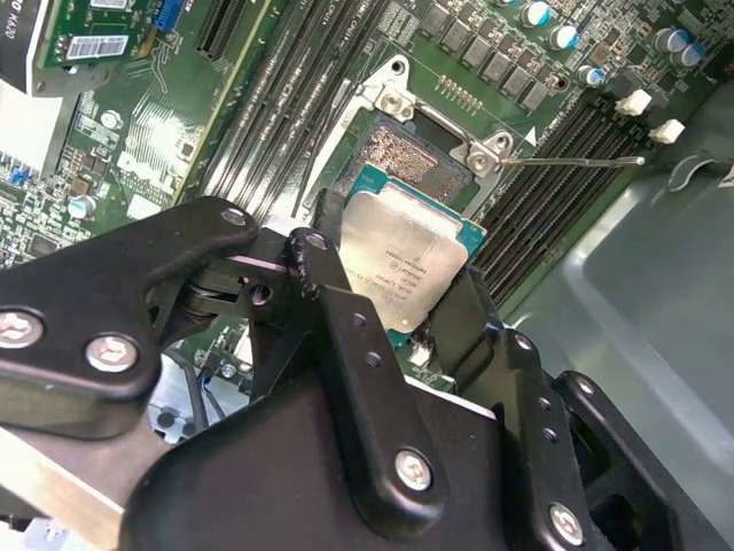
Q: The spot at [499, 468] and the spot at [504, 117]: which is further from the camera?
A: spot at [504, 117]
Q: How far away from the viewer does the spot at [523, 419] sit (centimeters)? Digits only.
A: 9
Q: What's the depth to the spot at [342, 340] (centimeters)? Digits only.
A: 8
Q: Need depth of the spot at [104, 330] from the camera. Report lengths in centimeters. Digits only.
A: 6
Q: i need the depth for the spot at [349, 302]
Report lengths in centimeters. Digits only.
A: 9
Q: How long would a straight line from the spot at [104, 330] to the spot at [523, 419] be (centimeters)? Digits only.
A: 7
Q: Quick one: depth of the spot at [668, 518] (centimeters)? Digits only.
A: 8
